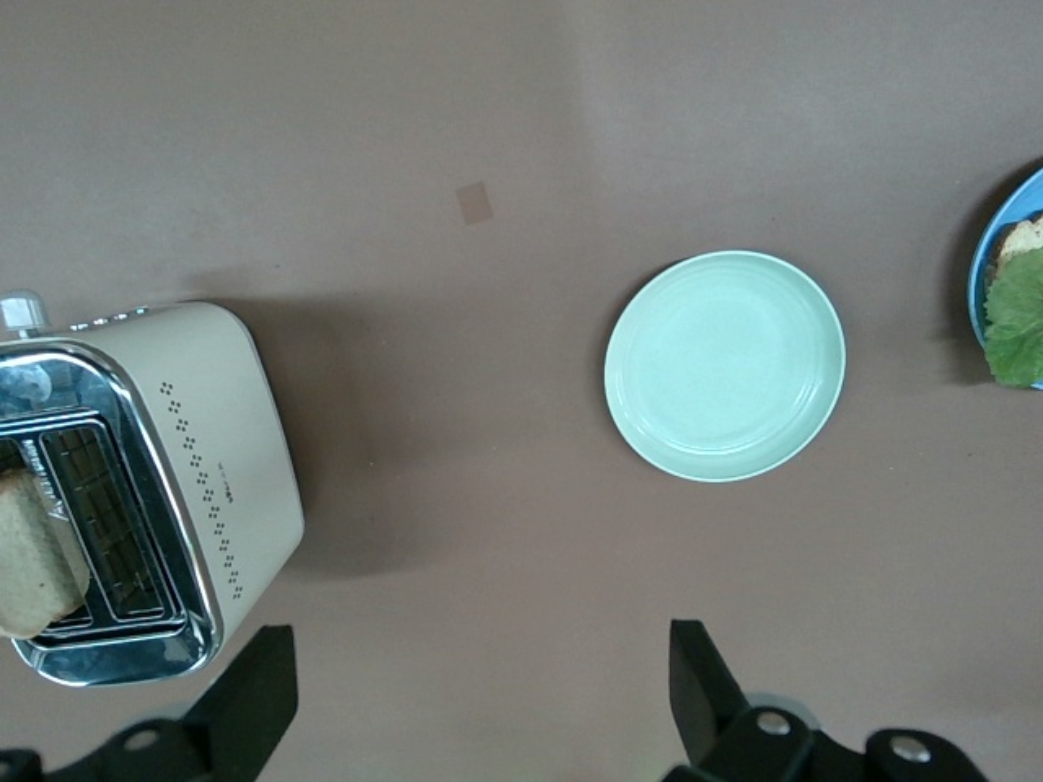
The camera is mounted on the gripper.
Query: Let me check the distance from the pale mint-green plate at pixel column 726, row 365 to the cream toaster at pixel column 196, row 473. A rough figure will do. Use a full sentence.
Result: A string stretched from the pale mint-green plate to the cream toaster would measure 42 centimetres.
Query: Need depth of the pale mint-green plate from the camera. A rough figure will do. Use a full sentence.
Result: Relative to the camera, the pale mint-green plate sits at a depth of 54 centimetres.
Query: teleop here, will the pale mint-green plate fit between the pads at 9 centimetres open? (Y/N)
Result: N
